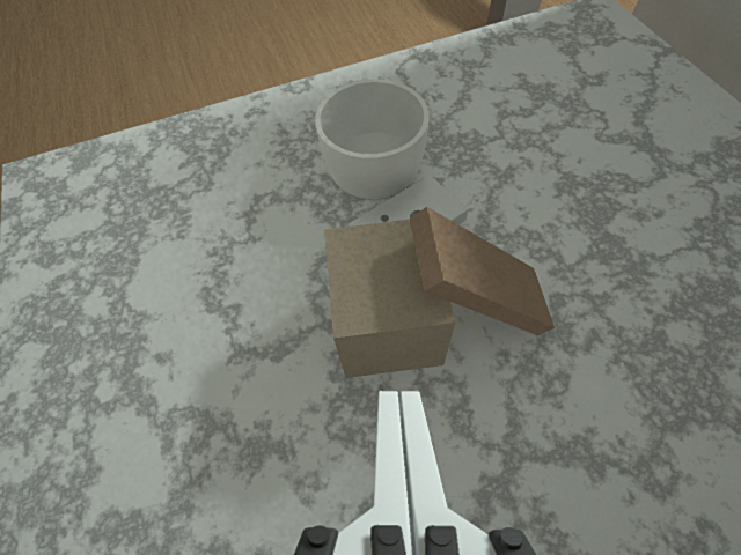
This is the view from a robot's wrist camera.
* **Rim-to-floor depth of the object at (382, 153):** 0.06 m
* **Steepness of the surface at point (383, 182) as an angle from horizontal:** 84 deg
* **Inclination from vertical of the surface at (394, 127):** 11 deg
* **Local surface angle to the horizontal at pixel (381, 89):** 89 deg
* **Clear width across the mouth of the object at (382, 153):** 0.10 m
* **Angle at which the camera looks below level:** 60 deg
